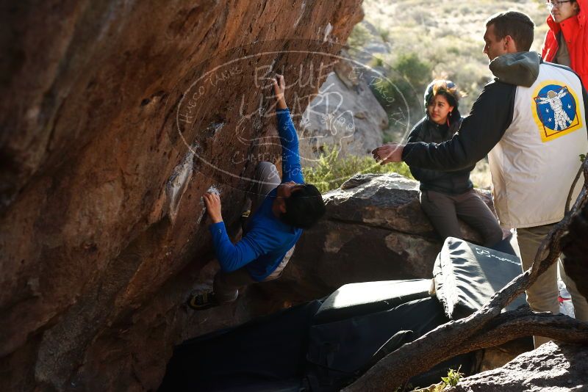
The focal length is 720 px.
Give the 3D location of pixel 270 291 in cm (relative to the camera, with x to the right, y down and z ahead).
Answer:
(-24, 97, 723)

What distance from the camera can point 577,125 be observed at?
400cm

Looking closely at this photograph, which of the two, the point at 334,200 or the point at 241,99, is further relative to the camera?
the point at 334,200

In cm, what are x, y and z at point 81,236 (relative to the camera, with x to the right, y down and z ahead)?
(-99, 19, 334)

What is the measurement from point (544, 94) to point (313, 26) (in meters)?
1.80

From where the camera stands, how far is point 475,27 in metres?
29.6

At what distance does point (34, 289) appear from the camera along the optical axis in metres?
3.28

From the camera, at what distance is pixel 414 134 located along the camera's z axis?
5.74 m

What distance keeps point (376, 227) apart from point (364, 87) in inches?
306

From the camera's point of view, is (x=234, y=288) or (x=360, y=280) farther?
(x=360, y=280)

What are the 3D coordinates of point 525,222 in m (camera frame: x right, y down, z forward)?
(1.30, 0.15, 4.04)

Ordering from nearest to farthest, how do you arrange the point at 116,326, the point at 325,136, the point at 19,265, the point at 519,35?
the point at 19,265
the point at 519,35
the point at 116,326
the point at 325,136

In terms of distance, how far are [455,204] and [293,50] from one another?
7.43ft

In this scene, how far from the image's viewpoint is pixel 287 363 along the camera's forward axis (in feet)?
17.5

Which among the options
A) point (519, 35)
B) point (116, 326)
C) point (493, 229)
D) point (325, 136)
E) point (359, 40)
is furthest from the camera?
point (359, 40)

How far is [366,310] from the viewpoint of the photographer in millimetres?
5098

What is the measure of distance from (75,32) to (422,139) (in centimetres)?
390

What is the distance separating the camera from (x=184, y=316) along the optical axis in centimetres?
616

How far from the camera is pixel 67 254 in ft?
10.9

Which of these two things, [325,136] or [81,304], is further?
[325,136]

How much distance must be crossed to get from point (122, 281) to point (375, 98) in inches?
398

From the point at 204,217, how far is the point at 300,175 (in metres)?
0.74

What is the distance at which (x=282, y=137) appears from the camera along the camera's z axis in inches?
195
